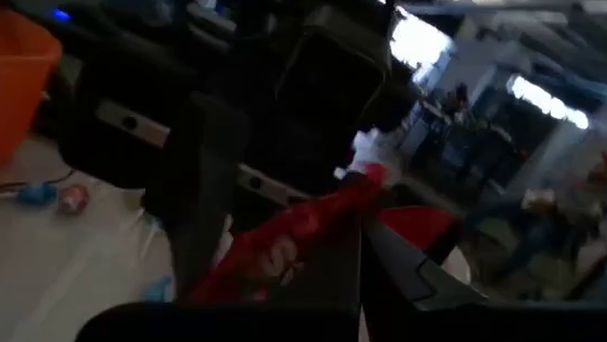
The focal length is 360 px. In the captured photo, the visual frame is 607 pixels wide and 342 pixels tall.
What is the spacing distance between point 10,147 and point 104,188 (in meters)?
0.09

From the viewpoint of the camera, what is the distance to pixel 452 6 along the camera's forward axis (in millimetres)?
3792

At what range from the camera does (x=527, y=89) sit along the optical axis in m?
3.62

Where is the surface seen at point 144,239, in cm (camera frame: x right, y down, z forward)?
(-16.4, 7.2, 38.3)

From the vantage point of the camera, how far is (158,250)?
1.244ft

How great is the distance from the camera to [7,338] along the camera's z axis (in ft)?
0.83

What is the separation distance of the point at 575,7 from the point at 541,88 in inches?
33.15

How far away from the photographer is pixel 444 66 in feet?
12.80

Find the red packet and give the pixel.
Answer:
(344, 203)

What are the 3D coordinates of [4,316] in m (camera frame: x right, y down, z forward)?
(-0.211, 0.103, 0.266)

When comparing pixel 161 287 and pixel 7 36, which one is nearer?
pixel 161 287

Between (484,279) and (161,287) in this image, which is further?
(484,279)

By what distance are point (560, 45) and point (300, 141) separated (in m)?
4.45

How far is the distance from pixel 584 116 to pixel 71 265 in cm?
441.1

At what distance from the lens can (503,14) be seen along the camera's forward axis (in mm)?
3656

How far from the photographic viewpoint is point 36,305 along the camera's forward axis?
0.28 m

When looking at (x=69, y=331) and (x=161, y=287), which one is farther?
(x=161, y=287)

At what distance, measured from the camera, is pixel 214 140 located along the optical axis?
11.7 cm
